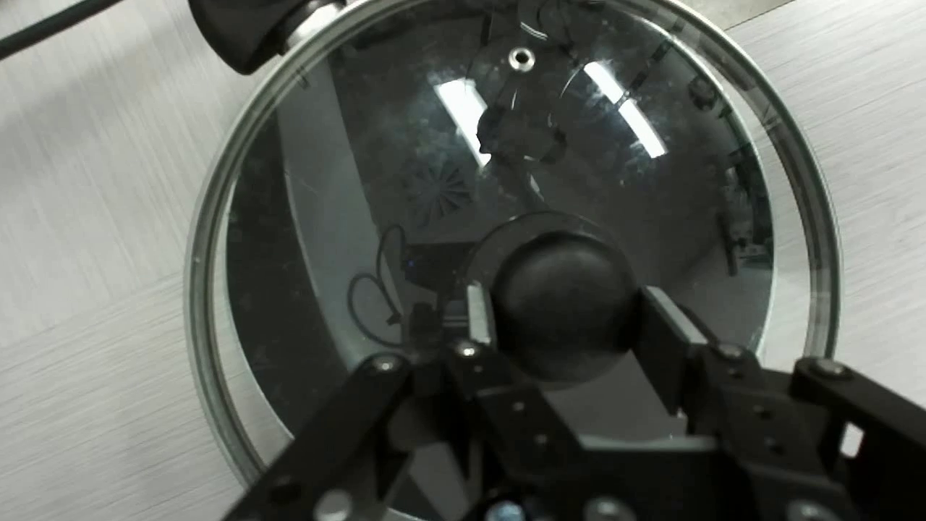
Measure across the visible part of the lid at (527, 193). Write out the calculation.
Actual size ≈ 25.0 cm
Opposite edges: (189, 266), (801, 135)
Apparent size = √((801 - 189)² + (266 - 135)²) = 626 px
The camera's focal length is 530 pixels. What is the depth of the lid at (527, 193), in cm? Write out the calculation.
Distance = focal length × actual size / apparent size = 530 × 25.0 / 626 = 21.2 cm
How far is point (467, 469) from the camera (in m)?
0.116
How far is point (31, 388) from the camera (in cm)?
34.9
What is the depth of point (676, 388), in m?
0.138
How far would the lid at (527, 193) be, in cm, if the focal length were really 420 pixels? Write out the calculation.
Distance = focal length × actual size / apparent size = 420 × 25.0 / 626 = 16.8 cm
